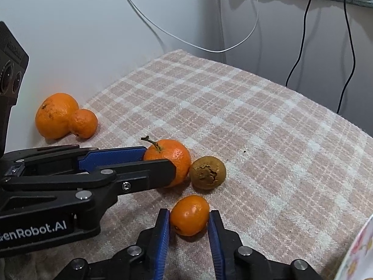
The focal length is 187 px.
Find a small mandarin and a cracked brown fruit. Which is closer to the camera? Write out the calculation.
Small mandarin: pixel (189, 214), depth ≈ 11.2 cm
Cracked brown fruit: pixel (208, 172), depth ≈ 13.3 cm
Compare the depths: 11.2 < 13.3
Closer: small mandarin
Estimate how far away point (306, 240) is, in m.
0.107
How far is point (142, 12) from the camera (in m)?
0.243
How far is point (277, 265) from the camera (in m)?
0.068
